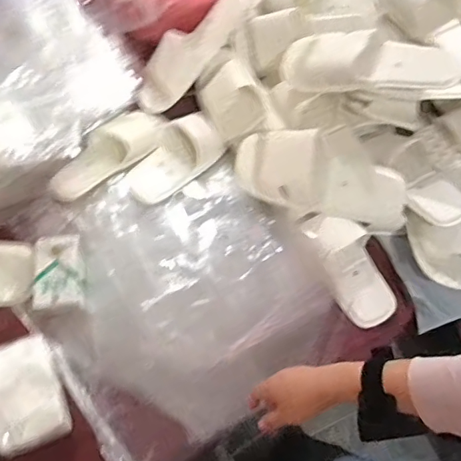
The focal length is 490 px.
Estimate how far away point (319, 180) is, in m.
0.774
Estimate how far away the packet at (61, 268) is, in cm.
74.9
